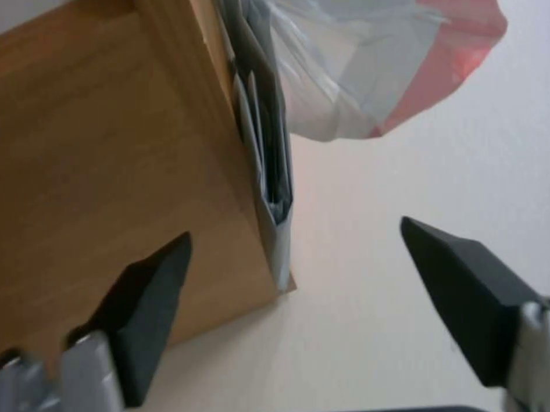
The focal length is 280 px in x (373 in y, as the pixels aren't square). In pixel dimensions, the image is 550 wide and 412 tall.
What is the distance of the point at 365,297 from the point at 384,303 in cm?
2.2

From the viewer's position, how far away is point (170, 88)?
0.312 ft

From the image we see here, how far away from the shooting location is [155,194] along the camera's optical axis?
0.135 meters

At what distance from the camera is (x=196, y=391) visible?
0.365 m

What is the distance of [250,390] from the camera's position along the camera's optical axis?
353mm

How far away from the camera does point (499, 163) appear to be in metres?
0.377

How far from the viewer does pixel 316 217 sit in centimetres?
39.8

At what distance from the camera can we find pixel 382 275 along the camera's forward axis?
0.362 meters

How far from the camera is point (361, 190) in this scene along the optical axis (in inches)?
15.69

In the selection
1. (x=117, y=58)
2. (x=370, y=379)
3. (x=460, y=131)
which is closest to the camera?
(x=117, y=58)

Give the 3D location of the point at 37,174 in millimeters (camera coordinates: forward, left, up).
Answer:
(105, 89, 9)

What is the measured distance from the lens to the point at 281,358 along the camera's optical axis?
0.356m

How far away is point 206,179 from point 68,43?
71 mm

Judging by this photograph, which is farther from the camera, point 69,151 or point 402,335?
point 402,335

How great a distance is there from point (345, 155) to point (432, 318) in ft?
0.644

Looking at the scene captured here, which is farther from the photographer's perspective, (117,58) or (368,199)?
(368,199)

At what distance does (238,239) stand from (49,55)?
5.35 inches

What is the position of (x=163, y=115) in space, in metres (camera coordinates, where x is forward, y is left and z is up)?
(0.102, 0.040, 0.024)

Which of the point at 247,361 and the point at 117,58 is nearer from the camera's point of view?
the point at 117,58

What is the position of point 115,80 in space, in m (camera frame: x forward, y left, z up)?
(0.087, 0.049, 0.029)

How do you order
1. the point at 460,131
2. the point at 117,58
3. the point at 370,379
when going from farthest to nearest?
the point at 460,131, the point at 370,379, the point at 117,58

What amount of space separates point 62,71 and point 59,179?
0.145 ft

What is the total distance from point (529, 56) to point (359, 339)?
0.398 meters
